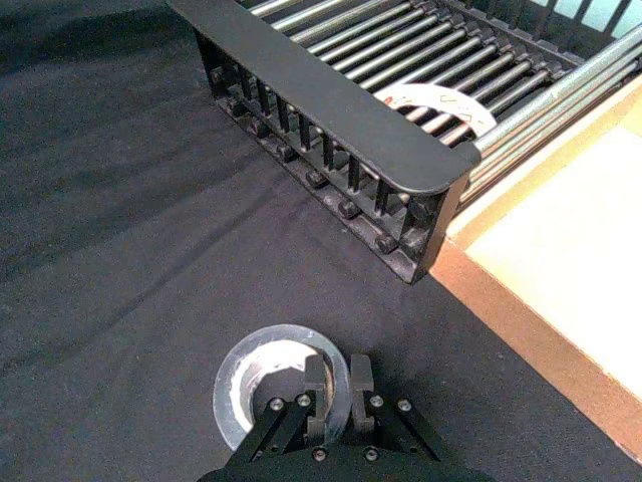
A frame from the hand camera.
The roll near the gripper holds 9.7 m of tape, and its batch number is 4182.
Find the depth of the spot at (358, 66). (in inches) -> 12.3 inches
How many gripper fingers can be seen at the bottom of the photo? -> Two
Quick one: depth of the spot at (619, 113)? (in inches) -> 10.3 inches
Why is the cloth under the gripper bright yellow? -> It isn't yellow; the cloth is black.
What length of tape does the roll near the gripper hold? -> 9.7 m
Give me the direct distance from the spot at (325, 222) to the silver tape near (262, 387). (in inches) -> 4.2 inches
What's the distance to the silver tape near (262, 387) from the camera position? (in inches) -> 7.3 inches
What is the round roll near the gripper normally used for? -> Sticking or sealing things
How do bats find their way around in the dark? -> Most bats make high-pitched calls and listen for the echoes.
